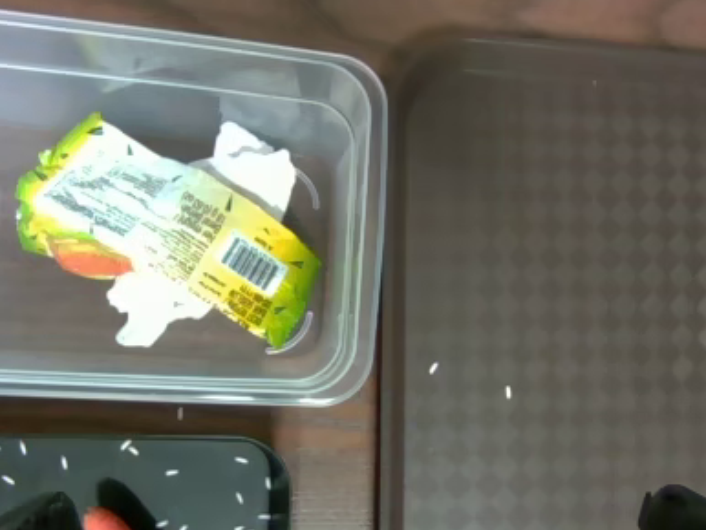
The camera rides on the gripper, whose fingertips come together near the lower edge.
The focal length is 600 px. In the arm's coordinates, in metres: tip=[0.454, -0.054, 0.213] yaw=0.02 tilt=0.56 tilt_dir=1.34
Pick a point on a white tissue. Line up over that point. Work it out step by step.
White tissue: at (152, 298)
Going straight down, the gripper lands at: (294, 406)
Gap right in the picture: about -0.071 m
Gap up in the picture: about 0.052 m
Picture right, in the arm's axes = (cos(yaw), sin(yaw)) = (cos(0.02), sin(0.02)) = (1.000, 0.020)
Picture up, in the arm's axes = (-sin(yaw), cos(yaw)) = (-0.020, 1.000)
Move = gap right * picture right + gap up * picture up = -0.071 * (1.000, 0.020) + 0.052 * (-0.020, 1.000) = (-0.072, 0.051) m
New position = tip + move = (0.454, -0.054) + (-0.072, 0.051) = (0.382, -0.003) m
Length of the move = sqrt((-0.072)^2 + 0.051^2) = 0.088 m
Lined up already (within 0.02 m)? 0.088 >= 0.02, so no
